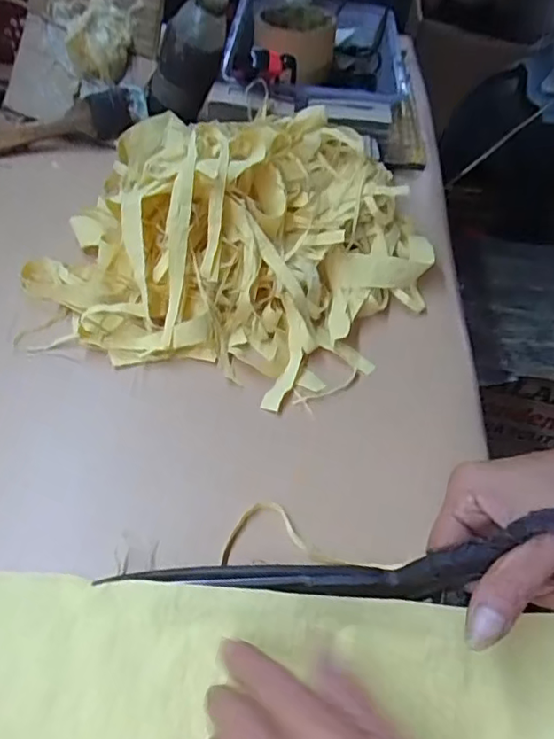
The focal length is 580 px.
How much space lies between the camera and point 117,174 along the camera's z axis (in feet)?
1.593

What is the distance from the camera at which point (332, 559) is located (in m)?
0.298

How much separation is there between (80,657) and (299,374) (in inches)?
8.12

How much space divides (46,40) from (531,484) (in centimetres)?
53.5

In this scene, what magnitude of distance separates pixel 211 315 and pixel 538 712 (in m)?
0.273

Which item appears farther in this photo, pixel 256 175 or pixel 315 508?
pixel 256 175

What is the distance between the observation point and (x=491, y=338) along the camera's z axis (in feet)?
2.072

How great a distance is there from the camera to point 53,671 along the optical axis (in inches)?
9.76

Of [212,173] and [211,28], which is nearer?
[212,173]

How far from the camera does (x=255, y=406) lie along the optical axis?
370 millimetres

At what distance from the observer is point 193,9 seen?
0.490 m

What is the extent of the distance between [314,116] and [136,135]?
0.156m

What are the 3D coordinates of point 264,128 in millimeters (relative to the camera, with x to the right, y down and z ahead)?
(-9, -171, 424)

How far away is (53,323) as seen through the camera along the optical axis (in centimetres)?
38.7

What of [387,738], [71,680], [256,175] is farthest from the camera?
[256,175]

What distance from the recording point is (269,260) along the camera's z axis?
0.389 m

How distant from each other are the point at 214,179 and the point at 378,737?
30.7 centimetres

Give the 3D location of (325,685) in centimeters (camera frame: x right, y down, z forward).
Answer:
(1.8, 12.0, 21.7)

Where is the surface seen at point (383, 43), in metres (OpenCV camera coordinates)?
(0.116, -0.359, 0.668)

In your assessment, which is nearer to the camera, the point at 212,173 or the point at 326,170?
the point at 212,173

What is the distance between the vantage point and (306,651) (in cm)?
26.6

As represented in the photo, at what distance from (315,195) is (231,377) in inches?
5.81

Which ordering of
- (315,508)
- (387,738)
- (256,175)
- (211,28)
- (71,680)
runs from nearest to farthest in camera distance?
(387,738), (71,680), (315,508), (256,175), (211,28)
